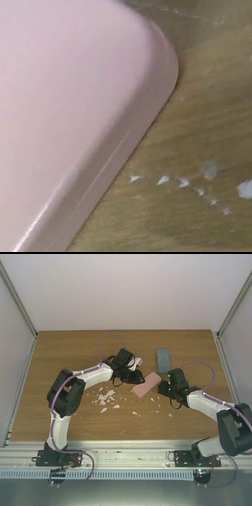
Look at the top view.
sensor-to-spot at (221, 181) distance (inches): 5
depth at the pink case @ (10, 174) (inches): 5
the spot at (70, 50) z-depth (inches): 5
the spot at (115, 237) camera depth (inches): 6
Euclidean distance the spot at (162, 132) to the pink case @ (10, 174) (inches): 2
the spot at (49, 233) distance from viewpoint (inches): 5
the spot at (162, 132) vs the spot at (41, 210) nearer: spot at (41, 210)
